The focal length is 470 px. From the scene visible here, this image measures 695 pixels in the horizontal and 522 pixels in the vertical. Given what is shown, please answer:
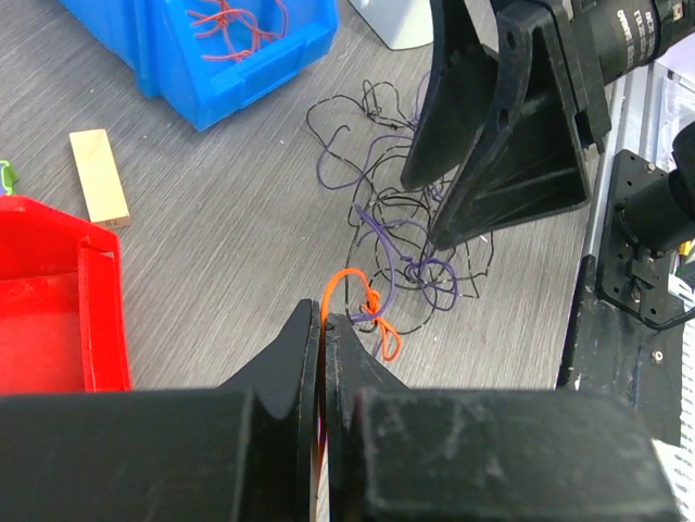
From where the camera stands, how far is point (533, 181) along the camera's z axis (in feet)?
0.775

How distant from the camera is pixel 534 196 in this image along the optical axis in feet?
0.796

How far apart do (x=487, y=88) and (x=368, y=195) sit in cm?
14.6

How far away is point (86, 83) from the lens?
362 millimetres

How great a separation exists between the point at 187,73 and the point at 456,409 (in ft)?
1.078

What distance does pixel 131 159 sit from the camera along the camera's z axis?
34.7 cm

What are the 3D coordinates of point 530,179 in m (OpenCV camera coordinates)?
(0.091, -0.040, 0.236)

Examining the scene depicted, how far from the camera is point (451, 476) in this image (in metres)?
0.032

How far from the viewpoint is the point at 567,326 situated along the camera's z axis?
16.25 inches

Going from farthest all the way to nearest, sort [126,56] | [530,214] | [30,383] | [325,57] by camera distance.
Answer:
[325,57] > [126,56] > [30,383] > [530,214]

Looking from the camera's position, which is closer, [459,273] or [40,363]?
[40,363]

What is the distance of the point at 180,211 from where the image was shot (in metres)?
0.342

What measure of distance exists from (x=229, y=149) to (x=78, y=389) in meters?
0.207

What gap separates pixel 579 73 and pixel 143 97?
1.052 ft

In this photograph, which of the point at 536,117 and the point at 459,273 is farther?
the point at 459,273

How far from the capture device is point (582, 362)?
39.6cm

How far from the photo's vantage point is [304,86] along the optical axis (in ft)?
1.416

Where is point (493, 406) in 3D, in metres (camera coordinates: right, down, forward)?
(0.011, 0.011, 0.035)

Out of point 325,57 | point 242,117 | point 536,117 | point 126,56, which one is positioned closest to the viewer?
point 536,117

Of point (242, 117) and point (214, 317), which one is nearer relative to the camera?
point (214, 317)

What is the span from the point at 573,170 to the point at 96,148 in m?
0.305

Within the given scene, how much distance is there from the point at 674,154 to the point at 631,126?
7.25 inches

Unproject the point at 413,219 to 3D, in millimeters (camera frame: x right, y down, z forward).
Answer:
(56, -36, 405)
